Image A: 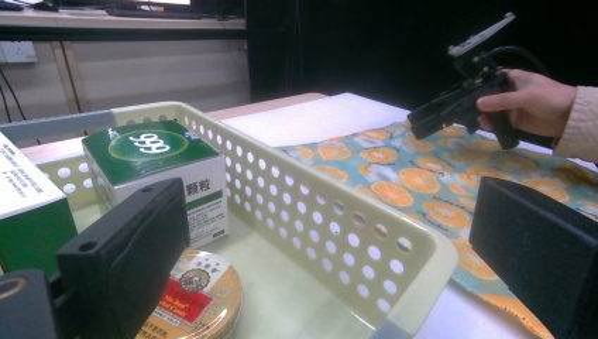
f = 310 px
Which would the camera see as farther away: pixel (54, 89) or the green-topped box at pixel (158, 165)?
pixel (54, 89)
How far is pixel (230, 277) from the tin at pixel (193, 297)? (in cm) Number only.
2.4
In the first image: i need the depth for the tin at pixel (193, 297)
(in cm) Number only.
17.6
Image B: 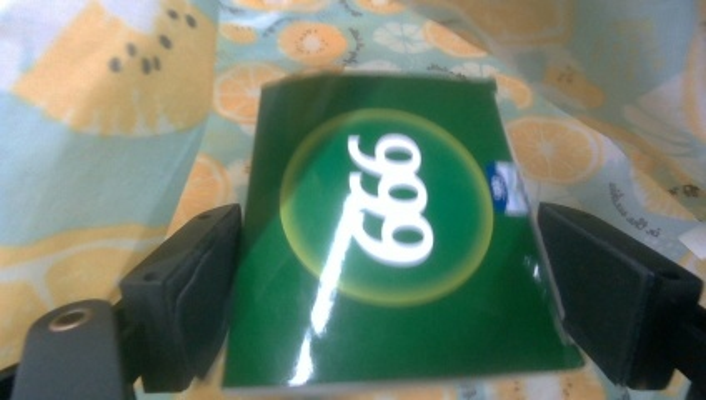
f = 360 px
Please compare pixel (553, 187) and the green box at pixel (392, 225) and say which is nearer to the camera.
green box at pixel (392, 225)
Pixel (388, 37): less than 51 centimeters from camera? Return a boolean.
True
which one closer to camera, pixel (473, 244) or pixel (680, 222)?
pixel (473, 244)
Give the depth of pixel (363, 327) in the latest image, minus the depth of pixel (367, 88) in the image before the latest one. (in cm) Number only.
-106.1
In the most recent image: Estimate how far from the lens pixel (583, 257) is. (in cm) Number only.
7.2
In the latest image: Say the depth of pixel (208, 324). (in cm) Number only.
6.8
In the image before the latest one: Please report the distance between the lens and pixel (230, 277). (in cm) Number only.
19.0
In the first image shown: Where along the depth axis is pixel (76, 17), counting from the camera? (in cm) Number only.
110.1
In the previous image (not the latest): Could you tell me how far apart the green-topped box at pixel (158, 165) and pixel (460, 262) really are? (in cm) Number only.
24.2
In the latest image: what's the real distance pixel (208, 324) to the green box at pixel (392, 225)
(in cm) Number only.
4.0
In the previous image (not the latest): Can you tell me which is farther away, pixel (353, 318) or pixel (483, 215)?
pixel (353, 318)
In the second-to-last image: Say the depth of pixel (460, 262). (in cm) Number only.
24.8
